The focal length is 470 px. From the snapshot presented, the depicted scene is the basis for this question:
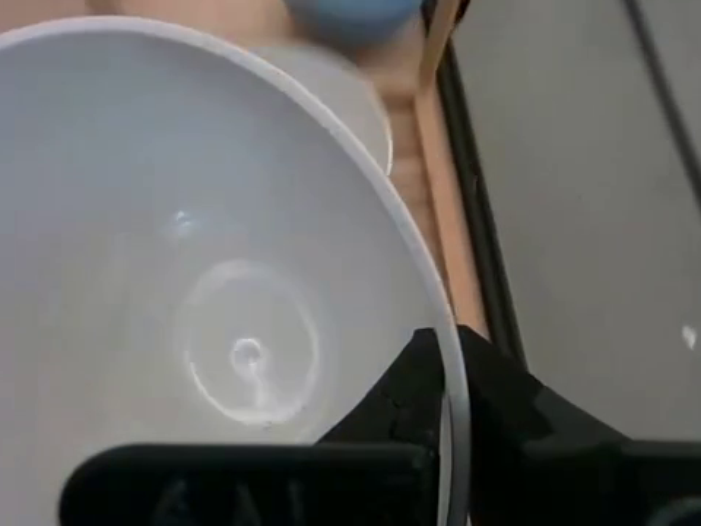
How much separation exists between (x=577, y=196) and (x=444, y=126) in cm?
115.5

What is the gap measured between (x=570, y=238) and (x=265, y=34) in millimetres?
1169

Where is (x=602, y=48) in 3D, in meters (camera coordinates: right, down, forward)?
(0.908, -0.771, 1.617)

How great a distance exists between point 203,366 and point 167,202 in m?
0.052

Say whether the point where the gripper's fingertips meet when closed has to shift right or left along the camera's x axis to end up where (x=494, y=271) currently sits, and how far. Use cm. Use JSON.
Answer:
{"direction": "right", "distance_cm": 9.9}

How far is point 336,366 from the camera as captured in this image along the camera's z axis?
14.0cm

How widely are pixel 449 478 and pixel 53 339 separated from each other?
12.8 centimetres

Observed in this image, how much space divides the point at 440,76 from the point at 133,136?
371 millimetres

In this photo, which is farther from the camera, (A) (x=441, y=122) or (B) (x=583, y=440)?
(A) (x=441, y=122)

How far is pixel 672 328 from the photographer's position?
127.7cm

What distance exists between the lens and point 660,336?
1.266 meters

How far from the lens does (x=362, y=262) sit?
125 millimetres

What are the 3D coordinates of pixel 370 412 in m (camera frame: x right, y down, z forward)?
(0.003, 0.021, 0.065)

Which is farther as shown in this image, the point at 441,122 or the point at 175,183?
the point at 441,122

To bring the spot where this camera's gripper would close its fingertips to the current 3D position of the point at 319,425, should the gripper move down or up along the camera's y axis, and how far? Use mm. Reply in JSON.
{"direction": "down", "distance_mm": 29}

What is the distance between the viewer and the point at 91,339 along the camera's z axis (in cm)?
15.4

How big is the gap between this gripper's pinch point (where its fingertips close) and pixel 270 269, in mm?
62

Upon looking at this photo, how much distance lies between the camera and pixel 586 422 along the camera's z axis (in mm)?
60

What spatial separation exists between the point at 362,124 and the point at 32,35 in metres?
0.254

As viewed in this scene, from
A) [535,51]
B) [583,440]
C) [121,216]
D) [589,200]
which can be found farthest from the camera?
[535,51]

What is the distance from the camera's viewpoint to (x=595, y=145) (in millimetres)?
1475

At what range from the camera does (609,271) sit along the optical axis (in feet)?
4.352

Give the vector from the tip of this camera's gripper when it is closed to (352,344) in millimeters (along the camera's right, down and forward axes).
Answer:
(-19, 4, 28)

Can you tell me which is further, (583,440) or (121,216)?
(121,216)

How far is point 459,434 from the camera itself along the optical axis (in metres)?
0.077

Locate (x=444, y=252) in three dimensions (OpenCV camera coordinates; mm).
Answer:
(78, -9, 381)

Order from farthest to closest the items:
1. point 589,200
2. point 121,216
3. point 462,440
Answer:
point 589,200, point 121,216, point 462,440
